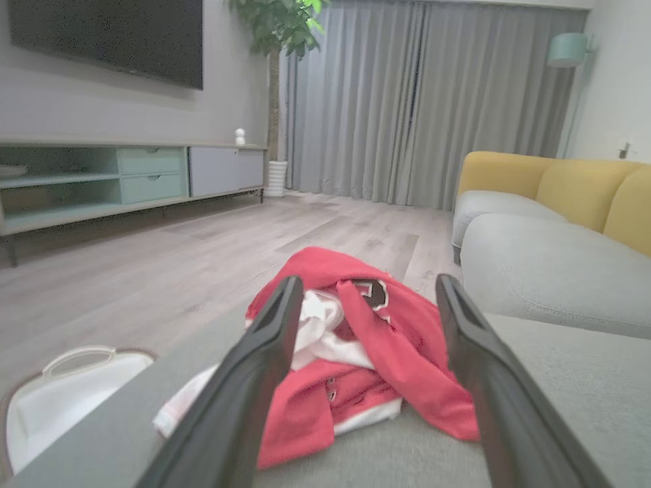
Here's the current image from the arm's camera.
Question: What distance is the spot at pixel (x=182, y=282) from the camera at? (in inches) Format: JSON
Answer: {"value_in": 55}

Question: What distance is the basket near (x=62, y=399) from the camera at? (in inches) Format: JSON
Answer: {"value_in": 24}

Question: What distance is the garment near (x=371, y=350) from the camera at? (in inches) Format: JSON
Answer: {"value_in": 11}

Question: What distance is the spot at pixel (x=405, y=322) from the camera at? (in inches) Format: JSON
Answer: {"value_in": 11}

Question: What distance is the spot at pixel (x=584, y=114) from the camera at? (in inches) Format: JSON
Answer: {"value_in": 101}

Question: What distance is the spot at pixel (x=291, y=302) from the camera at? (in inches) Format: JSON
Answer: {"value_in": 4}

